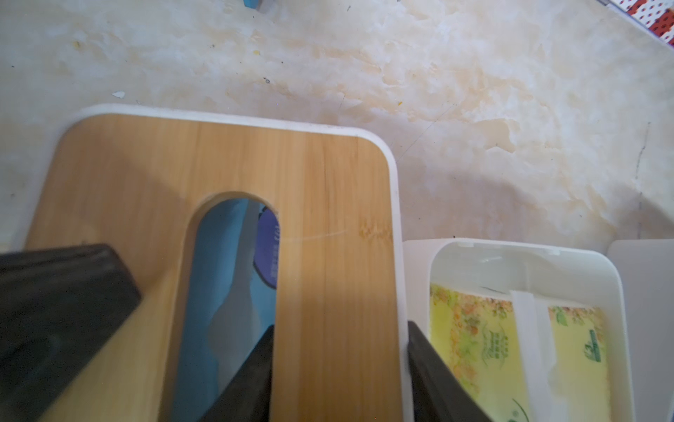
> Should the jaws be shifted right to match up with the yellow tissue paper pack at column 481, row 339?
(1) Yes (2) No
1
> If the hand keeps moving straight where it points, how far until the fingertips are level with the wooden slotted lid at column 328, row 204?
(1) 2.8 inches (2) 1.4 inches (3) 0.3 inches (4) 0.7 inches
4
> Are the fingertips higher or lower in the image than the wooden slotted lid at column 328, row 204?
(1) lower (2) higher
1
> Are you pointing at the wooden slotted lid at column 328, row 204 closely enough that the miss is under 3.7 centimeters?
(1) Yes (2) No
2
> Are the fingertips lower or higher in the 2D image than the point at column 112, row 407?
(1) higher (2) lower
1
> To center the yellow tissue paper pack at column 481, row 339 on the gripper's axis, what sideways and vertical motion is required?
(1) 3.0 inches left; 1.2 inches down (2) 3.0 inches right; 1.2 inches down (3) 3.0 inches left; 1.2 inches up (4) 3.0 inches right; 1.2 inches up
2
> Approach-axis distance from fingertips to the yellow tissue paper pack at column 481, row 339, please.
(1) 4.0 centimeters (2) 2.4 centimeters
2
